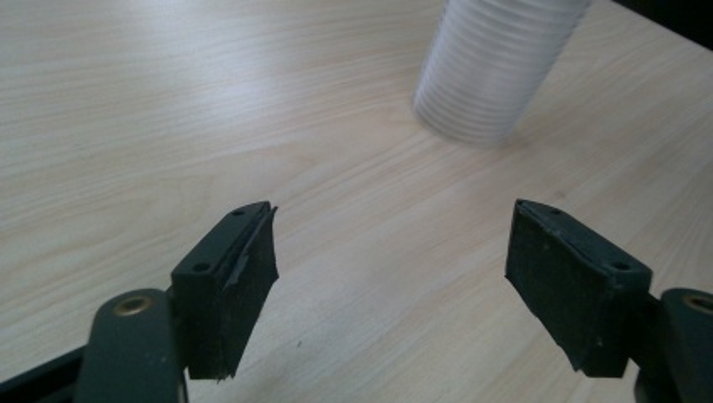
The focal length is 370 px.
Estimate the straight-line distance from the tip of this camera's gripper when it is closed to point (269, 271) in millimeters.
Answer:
38

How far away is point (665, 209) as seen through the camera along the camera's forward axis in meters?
0.229

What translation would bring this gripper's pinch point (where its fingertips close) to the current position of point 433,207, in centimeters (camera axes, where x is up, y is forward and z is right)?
(0.5, 8.1, 3.1)

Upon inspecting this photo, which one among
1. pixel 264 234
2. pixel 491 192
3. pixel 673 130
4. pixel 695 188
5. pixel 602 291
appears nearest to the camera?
pixel 602 291

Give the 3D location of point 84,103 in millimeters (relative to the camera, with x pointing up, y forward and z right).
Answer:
(54, 197, -148)

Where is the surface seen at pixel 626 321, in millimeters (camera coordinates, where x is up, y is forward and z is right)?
(-22, 67, 50)

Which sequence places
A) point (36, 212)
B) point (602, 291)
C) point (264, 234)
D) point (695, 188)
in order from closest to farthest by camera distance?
point (602, 291)
point (264, 234)
point (36, 212)
point (695, 188)

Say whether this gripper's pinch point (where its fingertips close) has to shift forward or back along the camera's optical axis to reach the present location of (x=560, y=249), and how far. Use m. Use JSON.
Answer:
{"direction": "back", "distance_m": 0.036}

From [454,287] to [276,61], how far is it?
0.192 meters

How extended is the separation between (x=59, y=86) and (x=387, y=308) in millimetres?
215

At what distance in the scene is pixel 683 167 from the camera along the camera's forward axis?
0.861 feet

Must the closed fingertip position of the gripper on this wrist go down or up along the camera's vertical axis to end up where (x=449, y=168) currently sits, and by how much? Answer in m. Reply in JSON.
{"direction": "up", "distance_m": 0.027}

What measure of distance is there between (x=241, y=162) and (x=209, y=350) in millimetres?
137

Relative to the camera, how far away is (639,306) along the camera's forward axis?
0.216 ft

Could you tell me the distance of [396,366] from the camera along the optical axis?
14.1 centimetres

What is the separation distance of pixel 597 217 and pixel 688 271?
0.170 feet

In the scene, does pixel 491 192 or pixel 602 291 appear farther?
pixel 491 192

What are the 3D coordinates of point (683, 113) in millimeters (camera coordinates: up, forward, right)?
(77, 315, 284)

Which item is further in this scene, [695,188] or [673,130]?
[673,130]

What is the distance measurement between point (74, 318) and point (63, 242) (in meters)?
0.035

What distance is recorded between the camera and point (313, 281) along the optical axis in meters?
0.157

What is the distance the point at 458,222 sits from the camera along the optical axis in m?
0.191

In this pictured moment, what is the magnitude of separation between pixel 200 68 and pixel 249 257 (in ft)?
0.652

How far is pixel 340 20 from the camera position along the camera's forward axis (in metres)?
0.309

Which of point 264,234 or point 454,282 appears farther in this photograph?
point 454,282

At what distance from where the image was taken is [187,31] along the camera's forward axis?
0.258 m

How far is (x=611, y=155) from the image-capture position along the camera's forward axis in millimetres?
255
